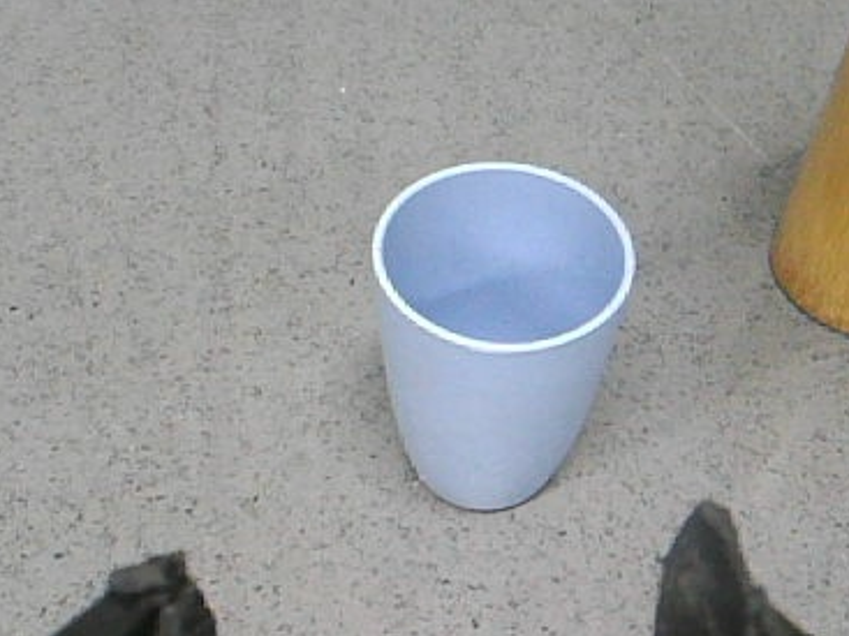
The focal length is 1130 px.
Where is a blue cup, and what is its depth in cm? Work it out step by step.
Pixel: (505, 264)
Edge pixels: (492, 161), (530, 495)
Apparent size = √((530 - 492)² + (495 - 161)²) = 336 px
Real size ≈ 11.4 cm
Depth = focal length × real size / apparent size = 1130 × 11.4 / 336 = 38.3 cm
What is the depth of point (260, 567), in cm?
38.6
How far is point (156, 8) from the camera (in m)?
0.589
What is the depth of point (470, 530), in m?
0.398
